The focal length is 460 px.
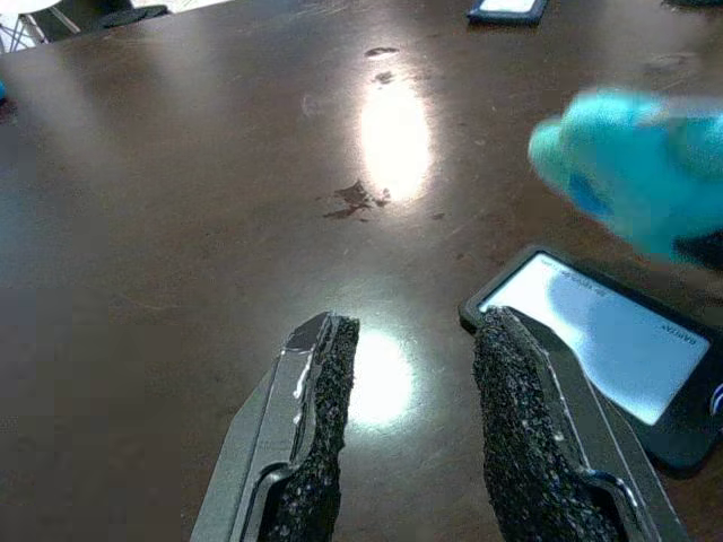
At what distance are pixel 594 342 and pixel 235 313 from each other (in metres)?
0.164

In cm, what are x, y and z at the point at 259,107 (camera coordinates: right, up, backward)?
(-9.3, 14.5, -40.7)

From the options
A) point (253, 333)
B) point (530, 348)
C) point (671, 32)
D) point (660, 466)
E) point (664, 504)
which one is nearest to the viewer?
point (664, 504)

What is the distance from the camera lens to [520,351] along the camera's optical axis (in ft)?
0.282

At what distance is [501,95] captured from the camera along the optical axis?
0.358 m

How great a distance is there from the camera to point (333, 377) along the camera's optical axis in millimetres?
90

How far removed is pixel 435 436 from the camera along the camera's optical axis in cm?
16.9

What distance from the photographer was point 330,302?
22.7 centimetres

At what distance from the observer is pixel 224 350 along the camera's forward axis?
0.699ft

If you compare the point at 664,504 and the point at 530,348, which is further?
the point at 530,348

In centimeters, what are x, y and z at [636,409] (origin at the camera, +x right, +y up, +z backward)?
(10.0, -5.1, -16.7)

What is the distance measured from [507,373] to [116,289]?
23.8 cm

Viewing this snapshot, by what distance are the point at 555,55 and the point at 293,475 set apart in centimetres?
43.0

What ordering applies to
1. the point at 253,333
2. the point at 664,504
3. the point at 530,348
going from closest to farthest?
the point at 664,504, the point at 530,348, the point at 253,333

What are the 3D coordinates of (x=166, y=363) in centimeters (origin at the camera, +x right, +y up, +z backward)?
(-9.1, -4.3, -21.3)

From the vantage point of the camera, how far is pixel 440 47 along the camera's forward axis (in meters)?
0.447

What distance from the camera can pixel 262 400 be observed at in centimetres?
7.8

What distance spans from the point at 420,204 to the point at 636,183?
0.129 metres

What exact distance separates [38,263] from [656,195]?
330 mm

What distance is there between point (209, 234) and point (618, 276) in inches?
8.85

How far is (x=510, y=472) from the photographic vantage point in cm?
7.9

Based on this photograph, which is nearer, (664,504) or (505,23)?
(664,504)

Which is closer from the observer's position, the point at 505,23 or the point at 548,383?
the point at 548,383
